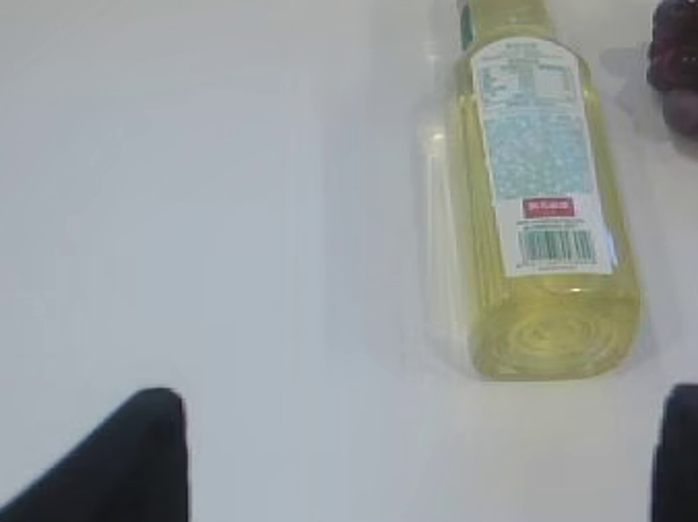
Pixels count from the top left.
<question>Give me the depth of the point at (27, 54). Use centimeters. Roughly is fine. Number only.</question>
<answer>49</answer>
<question>What depth does the camera see the bottle at? Use centimeters. Roughly is fine. Number only. It may not be in the frame, in which case answer 'null'.</question>
<answer>37</answer>
